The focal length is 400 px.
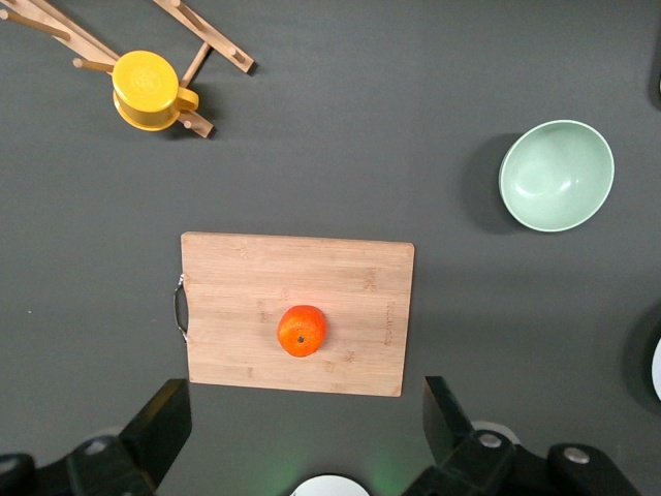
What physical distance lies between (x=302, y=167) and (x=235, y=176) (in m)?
0.093

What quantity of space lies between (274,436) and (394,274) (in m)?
0.337

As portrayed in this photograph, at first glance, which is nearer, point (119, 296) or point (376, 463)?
point (119, 296)

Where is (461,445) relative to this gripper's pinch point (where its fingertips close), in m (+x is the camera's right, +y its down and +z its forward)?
(0.045, -0.009, -0.056)

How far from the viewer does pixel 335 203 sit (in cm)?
55.8

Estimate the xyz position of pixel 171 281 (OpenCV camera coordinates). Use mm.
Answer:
(-242, 44, 597)

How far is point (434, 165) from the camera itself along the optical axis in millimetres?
539

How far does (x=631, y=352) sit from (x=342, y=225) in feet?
1.534

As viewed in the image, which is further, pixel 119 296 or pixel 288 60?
pixel 119 296

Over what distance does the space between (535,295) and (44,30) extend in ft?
2.265

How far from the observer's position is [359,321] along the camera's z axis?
58.4 cm

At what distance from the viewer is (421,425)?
0.632 m

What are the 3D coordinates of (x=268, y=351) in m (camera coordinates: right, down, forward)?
(-0.099, 0.150, 0.604)

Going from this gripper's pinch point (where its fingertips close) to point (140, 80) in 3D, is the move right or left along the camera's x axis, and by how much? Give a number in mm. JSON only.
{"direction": "left", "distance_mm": 199}

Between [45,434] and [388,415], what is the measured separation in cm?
58.0

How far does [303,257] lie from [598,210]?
1.345ft

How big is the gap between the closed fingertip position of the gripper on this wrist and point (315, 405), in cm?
50.3

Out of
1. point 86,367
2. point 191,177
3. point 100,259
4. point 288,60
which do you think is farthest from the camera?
point 86,367

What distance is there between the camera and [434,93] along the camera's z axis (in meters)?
0.517

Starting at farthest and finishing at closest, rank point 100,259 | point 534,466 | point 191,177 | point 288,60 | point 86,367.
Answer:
1. point 86,367
2. point 100,259
3. point 191,177
4. point 288,60
5. point 534,466

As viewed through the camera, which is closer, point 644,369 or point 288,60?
point 288,60

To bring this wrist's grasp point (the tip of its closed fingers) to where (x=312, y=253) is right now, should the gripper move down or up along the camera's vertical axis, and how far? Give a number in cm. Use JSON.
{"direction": "up", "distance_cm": 6.0}

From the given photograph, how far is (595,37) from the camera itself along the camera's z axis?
492 mm

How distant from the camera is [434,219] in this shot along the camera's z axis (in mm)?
556

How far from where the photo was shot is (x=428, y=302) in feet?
1.916

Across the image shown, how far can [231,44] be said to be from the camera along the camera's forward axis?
49.1cm

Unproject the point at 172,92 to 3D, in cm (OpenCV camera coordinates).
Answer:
(-17.9, -17.8, 44.4)
